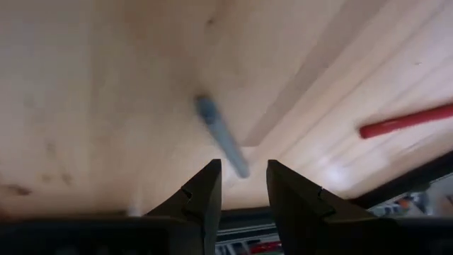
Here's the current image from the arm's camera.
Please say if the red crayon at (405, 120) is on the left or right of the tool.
Right
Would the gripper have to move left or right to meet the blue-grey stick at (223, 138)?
Left
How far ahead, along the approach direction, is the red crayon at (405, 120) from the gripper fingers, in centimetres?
Approx. 5.1 centimetres
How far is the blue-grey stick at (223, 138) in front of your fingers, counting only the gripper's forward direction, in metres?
Approx. 0.020 metres
